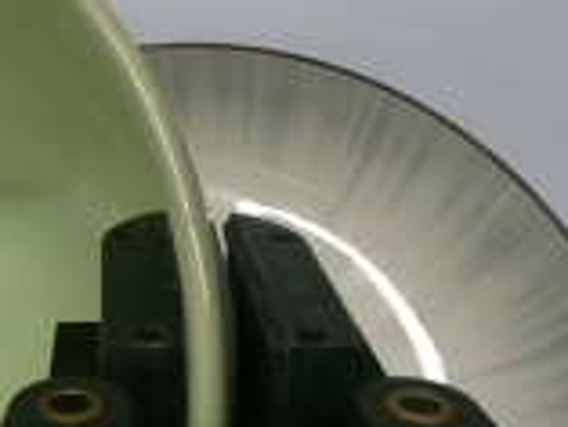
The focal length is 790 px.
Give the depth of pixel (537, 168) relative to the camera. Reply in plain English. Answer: Pixel (537, 168) is at a depth of 201 millimetres.
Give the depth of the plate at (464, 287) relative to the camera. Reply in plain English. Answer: The plate at (464, 287) is at a depth of 172 millimetres.
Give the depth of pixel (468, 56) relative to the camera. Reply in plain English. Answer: Pixel (468, 56) is at a depth of 216 millimetres.
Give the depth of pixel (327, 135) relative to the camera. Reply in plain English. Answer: Pixel (327, 135) is at a depth of 183 millimetres.
